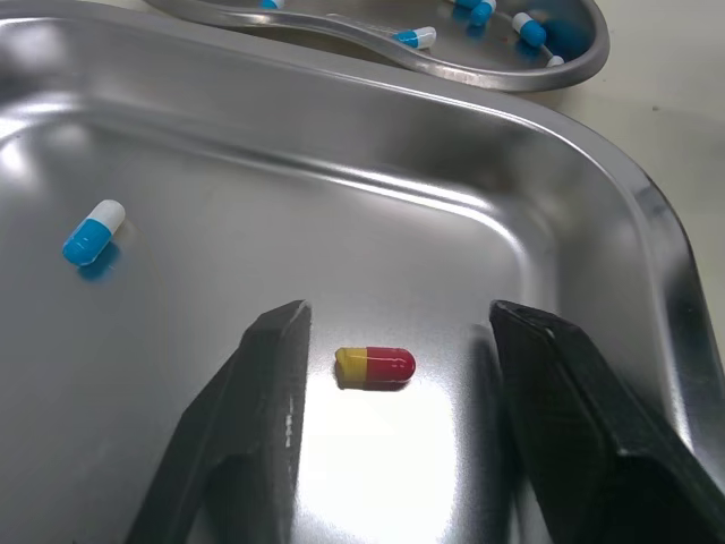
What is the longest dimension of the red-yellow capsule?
~17mm
